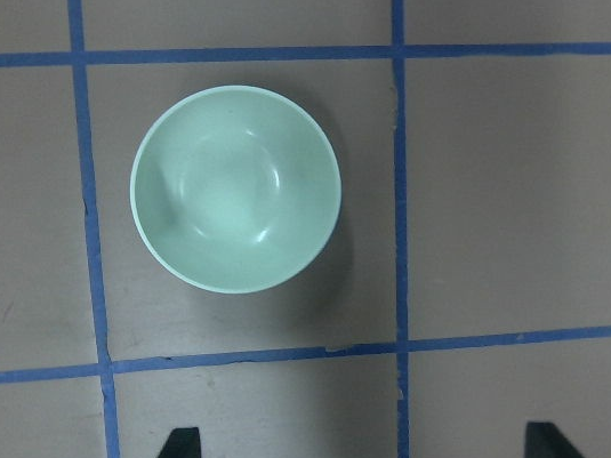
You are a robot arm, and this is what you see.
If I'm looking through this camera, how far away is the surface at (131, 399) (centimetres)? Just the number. 43.0
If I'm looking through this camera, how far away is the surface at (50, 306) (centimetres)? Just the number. 41.9
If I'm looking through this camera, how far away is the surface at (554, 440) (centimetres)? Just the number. 12.8
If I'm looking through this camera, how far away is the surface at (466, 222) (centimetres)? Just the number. 43.6
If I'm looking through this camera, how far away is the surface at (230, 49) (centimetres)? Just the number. 41.0
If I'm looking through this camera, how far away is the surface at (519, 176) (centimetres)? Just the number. 43.5
